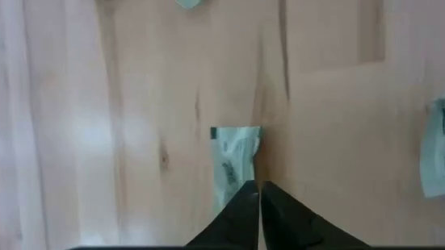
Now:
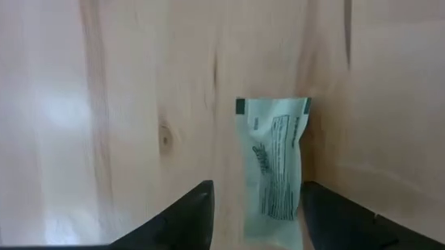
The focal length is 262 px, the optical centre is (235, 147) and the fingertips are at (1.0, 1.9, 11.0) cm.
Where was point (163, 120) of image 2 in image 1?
[162, 144]
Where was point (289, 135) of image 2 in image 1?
[246, 154]
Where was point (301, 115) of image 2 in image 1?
[255, 139]
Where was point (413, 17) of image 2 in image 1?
[331, 64]
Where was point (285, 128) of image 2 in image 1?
[243, 148]
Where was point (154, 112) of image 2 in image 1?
[156, 138]
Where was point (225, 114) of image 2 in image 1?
[205, 139]
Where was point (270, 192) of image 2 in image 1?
[234, 196]
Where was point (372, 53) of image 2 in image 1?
[304, 91]
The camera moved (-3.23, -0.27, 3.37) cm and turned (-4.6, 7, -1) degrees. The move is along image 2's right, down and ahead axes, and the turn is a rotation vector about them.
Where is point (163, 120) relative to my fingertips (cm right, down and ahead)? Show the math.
Same point in image 1: (162, 144)
Lens distortion: small
Corrected for the turn = (162, 144) rotated by (4.6, -7, 1) degrees = (126, 121)
Shift in x = 126 - 163 = -37 px
Pixels from centre = 126 - 235 = -109 px
Depth = (focal length · move right - pixels from centre · move ahead) / shift = (262 · (-3.23) - (-109) · 3.37) / (-37) = (-846.26 - (-367.33)) / (-37) = -478.93 / (-37) = 12.9 cm
Right of the camera = (x - centre x) · depth / focal length = (163 - 235) · 12.9 / 262 = -3.5 cm
Down from the camera = (y - centre y) · depth / focal length = (120 - 147) · 12.9 / 262 = -1.3 cm
From the fingertips = (right, down, depth) - fingertips = (-3.5, -1.3, 12.9) - (1.0, 1.9, 11.0) = (-4.5, -3.2, 1.9) cm
Between the fingers? no
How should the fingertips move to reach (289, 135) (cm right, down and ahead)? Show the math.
Same point in image 1: (246, 154)
Lens distortion: small
Corrected for the turn = (246, 154) rotated by (4.6, -7, 1) degrees = (214, 133)
Shift in x = 214 - 289 = -75 px
Pixels from centre = 214 - 235 = -21 px
Depth = (focal length · move right - pixels from centre · move ahead) / shift = (262 · (-3.23) - (-21) · 3.37) / (-75) = (-846.26 - (-70.77)) / (-75) = -775.49 / (-75) = 10.3 cm
Right of the camera = (x - centre x) · depth / focal length = (289 - 235) · 10.3 / 262 = 2.1 cm
Down from the camera = (y - centre y) · depth / focal length = (135 - 147) · 10.3 / 262 = -0.5 cm
From the fingertips = (right, down, depth) - fingertips = (2.1, -0.5, 10.3) - (1.0, 1.9, 11.0) = (1.1, -2.4, -0.7) cm
Between the fingers? no
